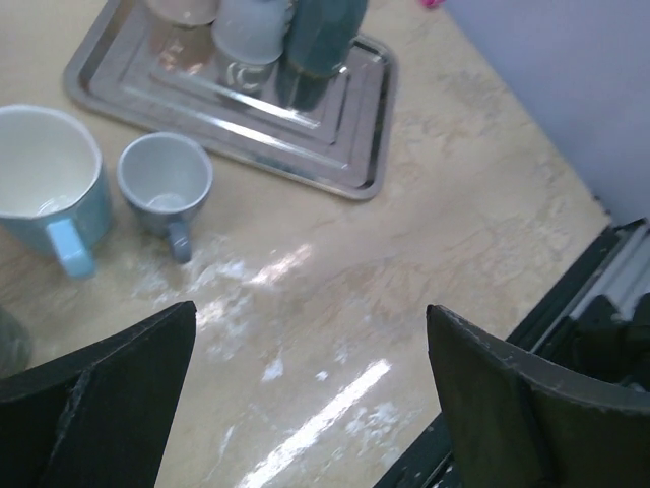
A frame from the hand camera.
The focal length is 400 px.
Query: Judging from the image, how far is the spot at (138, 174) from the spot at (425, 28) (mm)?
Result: Roughly 510 millimeters.
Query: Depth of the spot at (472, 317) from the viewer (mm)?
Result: Roughly 462 millimeters.
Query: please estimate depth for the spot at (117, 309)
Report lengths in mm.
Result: Roughly 339 millimeters.
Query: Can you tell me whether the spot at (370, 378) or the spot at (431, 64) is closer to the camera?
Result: The spot at (370, 378).
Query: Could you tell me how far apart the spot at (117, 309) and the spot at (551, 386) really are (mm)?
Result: Roughly 349 millimeters.
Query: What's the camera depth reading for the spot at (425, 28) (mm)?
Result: Roughly 617 millimeters.
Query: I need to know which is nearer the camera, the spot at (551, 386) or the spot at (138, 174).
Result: The spot at (551, 386).
